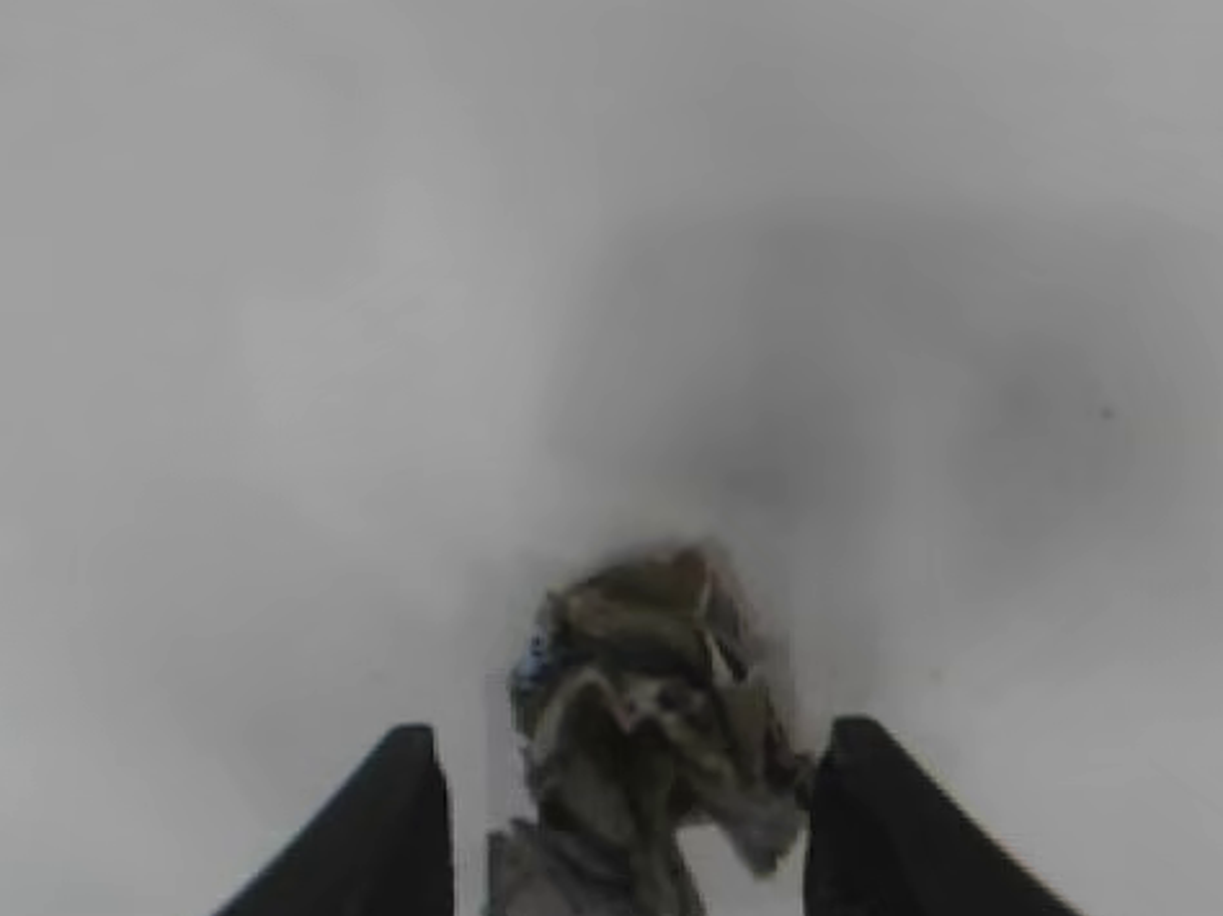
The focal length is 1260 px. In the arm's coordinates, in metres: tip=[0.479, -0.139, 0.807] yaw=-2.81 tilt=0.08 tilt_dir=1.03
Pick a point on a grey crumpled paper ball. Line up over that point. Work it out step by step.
Grey crumpled paper ball: pixel (630, 803)
Going straight down, the gripper lands at: (623, 758)
Gap right in the image ~ 0.001 m
Gap up in the image ~ 0.000 m
Image right, in the arm's axes = (cos(yaw), sin(yaw)) = (cos(-2.81), sin(-2.81)) = (-0.946, -0.326)
Image up, in the arm's axes = (-sin(yaw), cos(yaw)) = (0.326, -0.946)
Move = gap right * image right + gap up * image up = 0.001 * (-0.946, -0.326) + 0.000 * (0.326, -0.946) = (-0.001, 0.000) m
New position = tip + move = (0.479, -0.139) + (-0.001, 0.000) = (0.478, -0.139) m
Length of the move = sqrt((-0.001)**2 + 0.000**2) = 0.001 m
Lined up to begin with (within 0.02 m)? 0.001 < 0.02, so yes
